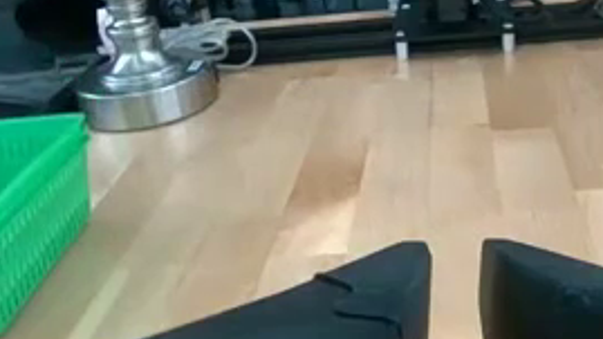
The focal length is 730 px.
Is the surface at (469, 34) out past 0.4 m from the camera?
yes
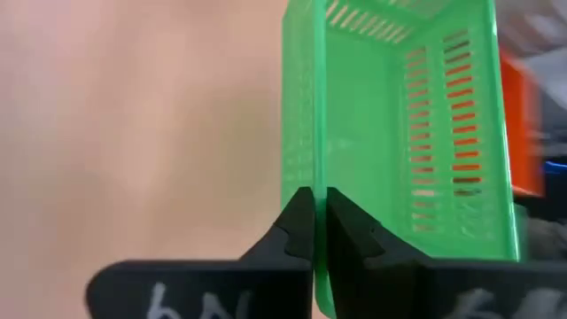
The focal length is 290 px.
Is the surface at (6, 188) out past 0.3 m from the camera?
no
